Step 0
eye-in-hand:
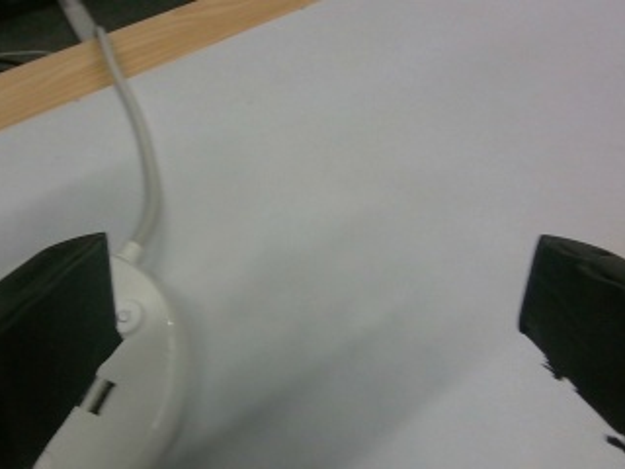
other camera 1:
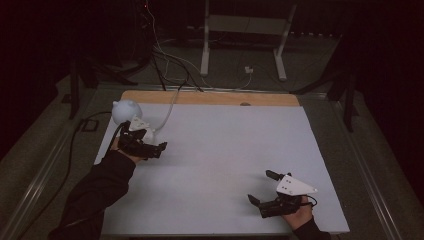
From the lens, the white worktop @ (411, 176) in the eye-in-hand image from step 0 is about 26.6 centimeters away.
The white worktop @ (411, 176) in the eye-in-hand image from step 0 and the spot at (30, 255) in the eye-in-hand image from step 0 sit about 22.6 centimeters from each other.
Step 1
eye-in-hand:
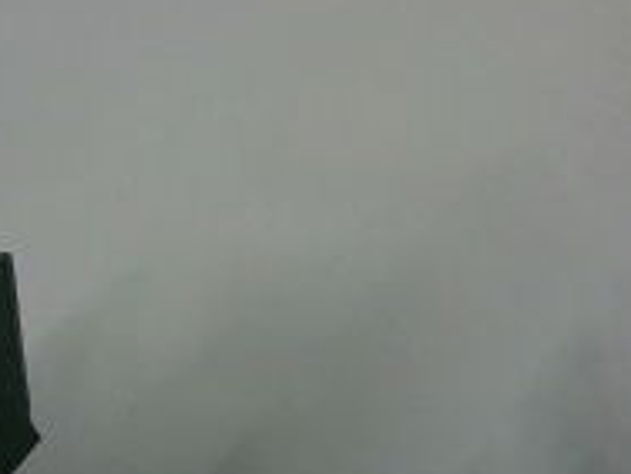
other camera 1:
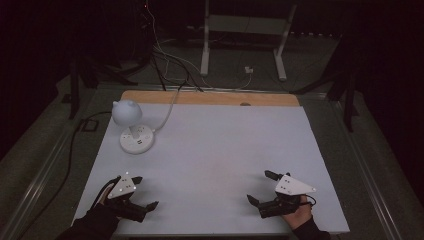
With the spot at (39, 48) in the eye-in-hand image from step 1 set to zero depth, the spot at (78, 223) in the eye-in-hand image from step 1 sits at -3.3 centimeters.
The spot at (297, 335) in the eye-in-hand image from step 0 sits 20.8 centimeters from the camera.
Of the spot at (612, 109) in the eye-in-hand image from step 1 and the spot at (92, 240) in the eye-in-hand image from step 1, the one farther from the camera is the spot at (612, 109) in the eye-in-hand image from step 1.
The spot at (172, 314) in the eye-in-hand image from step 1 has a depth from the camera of 14.3 centimeters.
